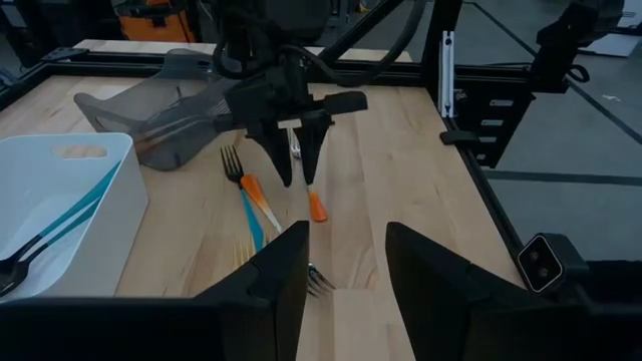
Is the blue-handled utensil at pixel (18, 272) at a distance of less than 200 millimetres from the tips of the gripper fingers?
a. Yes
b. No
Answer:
b.
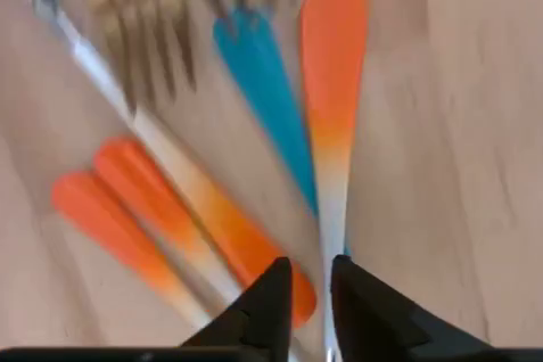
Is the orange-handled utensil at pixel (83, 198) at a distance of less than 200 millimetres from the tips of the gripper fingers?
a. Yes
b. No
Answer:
a.
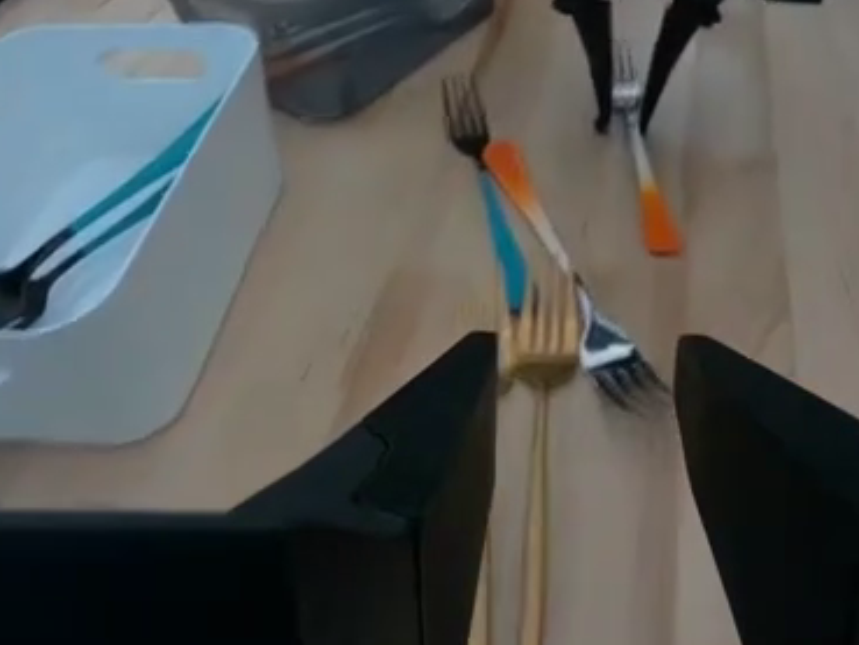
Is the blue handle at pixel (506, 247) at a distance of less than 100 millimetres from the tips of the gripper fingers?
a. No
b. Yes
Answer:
a.
